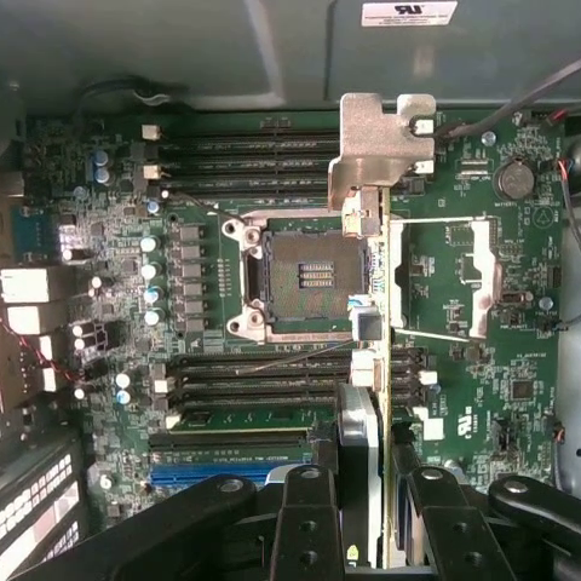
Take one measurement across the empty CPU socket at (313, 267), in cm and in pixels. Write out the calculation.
True span ≈ 4.8 cm
Edges: (313, 234), (315, 319)
Span in pixels = √((315 - 313)² + (319 - 234)²) = 85 px
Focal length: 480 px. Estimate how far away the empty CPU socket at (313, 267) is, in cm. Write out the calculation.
Depth = focal length · true span / span in pixels = 480 · 4.8 / 85 = 27.1 cm
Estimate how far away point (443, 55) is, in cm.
19.2
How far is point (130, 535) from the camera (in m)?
0.08
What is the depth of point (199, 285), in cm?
26.8
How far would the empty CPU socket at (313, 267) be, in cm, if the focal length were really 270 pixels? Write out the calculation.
Depth = focal length · true span / span in pixels = 270 · 4.8 / 85 = 15.2 cm
